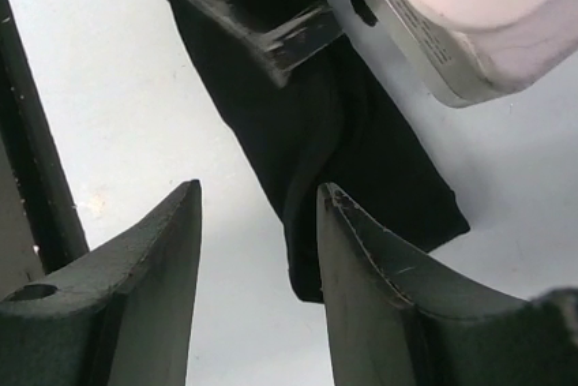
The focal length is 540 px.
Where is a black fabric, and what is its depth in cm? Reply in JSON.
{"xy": [330, 127], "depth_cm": 26.0}
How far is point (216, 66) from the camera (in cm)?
29.1
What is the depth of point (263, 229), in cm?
28.9
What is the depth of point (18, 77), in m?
0.353
